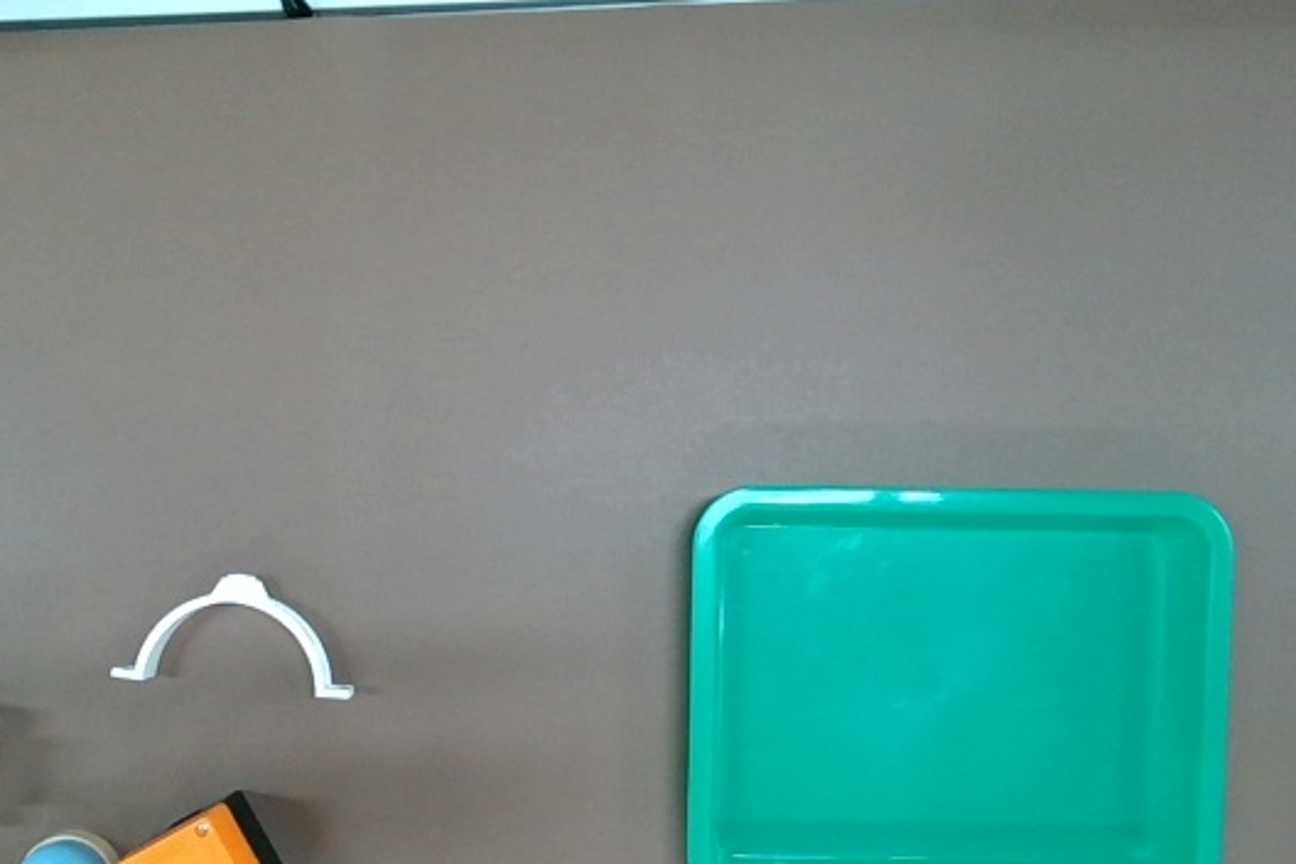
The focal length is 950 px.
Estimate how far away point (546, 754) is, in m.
0.61
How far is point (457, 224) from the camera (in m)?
0.60
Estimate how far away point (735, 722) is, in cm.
61.1
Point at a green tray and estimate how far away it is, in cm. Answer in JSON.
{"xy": [960, 688], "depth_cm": 60.8}
